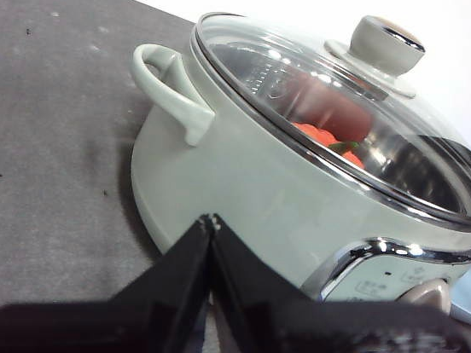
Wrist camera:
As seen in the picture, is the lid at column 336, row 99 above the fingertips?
yes
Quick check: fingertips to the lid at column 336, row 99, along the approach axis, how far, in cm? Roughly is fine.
25 cm
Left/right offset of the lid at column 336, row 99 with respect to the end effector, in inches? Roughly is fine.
5 in right
